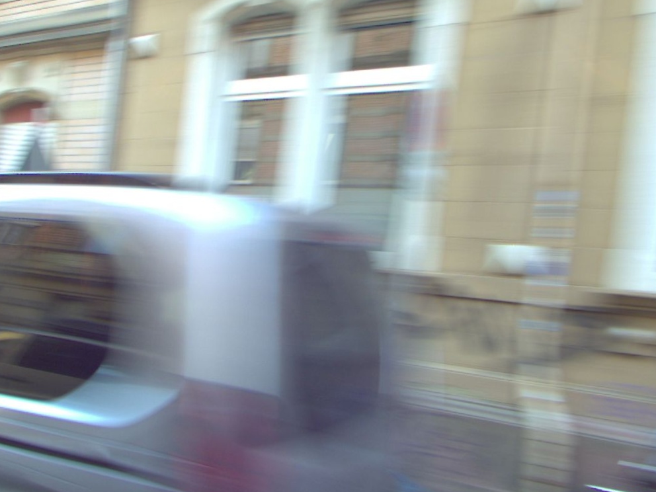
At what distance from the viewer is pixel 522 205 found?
4903 mm

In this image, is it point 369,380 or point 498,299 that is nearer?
point 369,380

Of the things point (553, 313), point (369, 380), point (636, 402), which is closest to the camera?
point (369, 380)

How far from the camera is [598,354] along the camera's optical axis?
4.67m

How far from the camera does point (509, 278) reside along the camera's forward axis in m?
4.85

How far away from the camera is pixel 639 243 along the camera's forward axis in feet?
15.5

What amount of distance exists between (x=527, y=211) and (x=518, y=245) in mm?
236

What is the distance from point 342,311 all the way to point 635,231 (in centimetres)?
338

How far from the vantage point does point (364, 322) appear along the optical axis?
2.16m

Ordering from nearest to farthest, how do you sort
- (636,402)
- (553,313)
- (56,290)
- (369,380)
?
1. (56,290)
2. (369,380)
3. (636,402)
4. (553,313)

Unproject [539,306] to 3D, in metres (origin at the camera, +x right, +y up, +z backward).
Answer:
(1.49, -0.43, -4.81)

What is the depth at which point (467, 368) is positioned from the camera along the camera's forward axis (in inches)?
191

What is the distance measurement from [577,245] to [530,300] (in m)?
0.51

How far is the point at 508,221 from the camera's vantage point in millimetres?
4905

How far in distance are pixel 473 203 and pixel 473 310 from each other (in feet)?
2.51

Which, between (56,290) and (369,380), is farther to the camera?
(369,380)

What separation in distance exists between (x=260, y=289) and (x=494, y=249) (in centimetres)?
352

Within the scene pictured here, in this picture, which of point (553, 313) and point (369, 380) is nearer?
point (369, 380)

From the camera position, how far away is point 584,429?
457 centimetres

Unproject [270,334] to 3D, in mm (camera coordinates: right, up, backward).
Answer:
(-148, -222, -1668)

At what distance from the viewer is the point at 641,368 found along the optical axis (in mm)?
4561

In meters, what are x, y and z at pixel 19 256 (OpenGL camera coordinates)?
(-0.84, -0.02, -1.70)

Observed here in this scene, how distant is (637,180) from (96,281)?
4.17 metres
